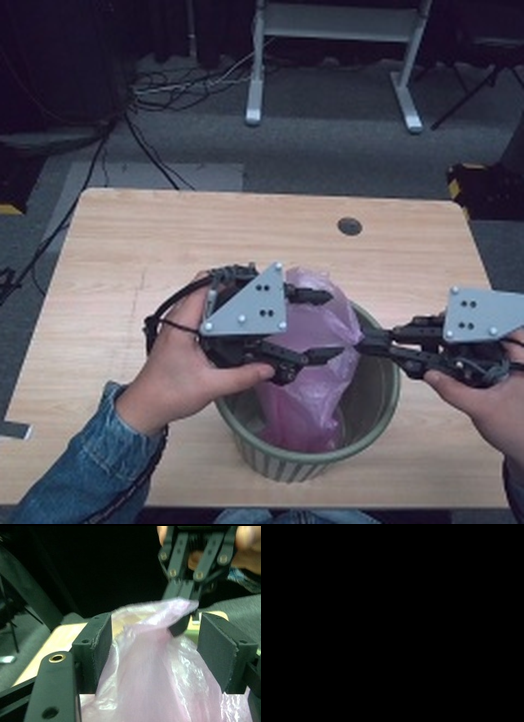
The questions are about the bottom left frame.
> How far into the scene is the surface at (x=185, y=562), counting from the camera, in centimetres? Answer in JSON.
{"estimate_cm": 17.2}
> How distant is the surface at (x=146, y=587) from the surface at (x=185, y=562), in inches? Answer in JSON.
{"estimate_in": 44.6}
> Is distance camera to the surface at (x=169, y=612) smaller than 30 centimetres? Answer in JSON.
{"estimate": true}
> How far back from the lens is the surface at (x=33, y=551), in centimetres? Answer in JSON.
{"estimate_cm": 130.7}
